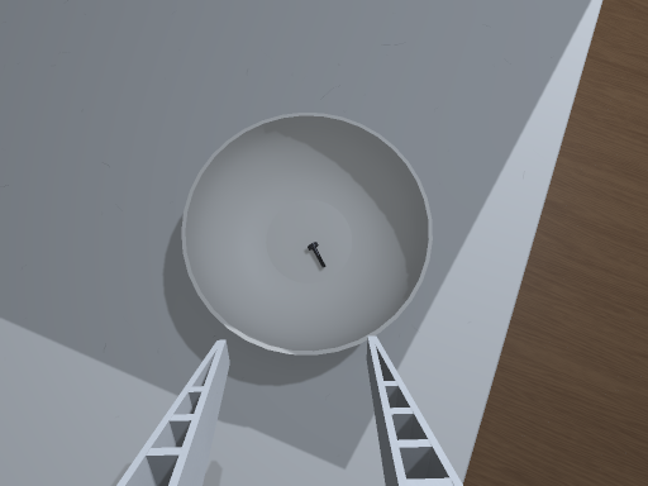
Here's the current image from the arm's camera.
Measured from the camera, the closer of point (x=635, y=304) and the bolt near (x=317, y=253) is the bolt near (x=317, y=253).
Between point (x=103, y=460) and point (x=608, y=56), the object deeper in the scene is point (x=608, y=56).
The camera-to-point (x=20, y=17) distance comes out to 39.7 centimeters.
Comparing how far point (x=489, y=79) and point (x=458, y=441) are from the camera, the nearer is point (x=458, y=441).
